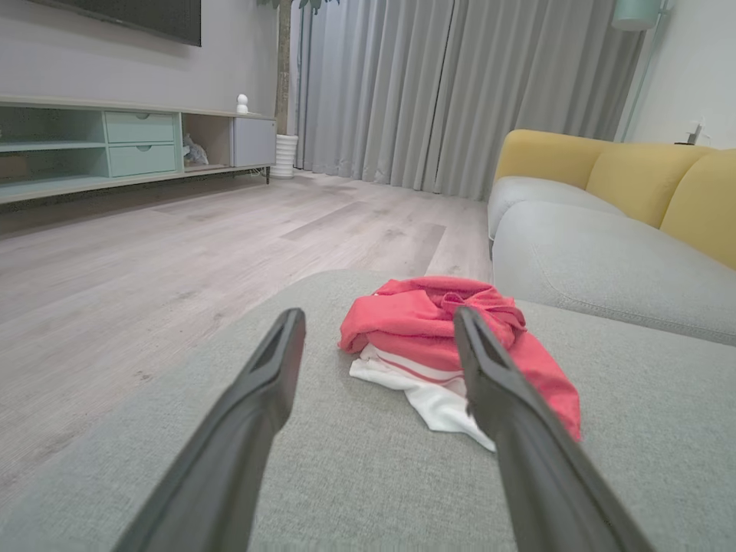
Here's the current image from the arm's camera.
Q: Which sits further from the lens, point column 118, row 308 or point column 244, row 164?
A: Point column 244, row 164.
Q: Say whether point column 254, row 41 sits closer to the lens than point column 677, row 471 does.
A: No.
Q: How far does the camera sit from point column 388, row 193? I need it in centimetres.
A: 331.2 centimetres.
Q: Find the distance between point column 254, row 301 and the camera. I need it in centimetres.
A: 118.2 centimetres.
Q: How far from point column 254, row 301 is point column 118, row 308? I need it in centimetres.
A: 37.0 centimetres.
